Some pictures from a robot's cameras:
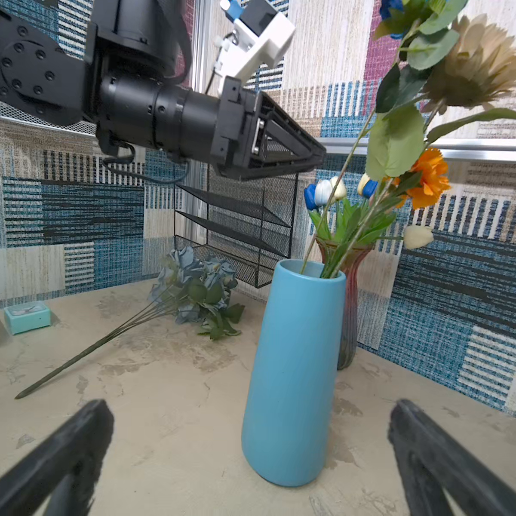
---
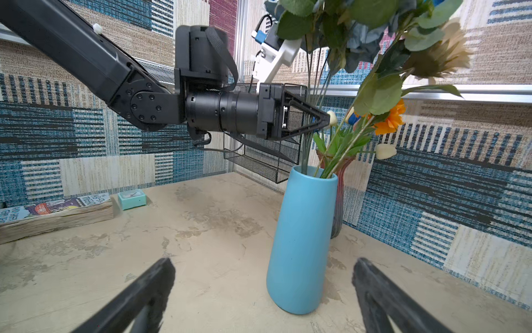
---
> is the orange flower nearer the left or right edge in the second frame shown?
right
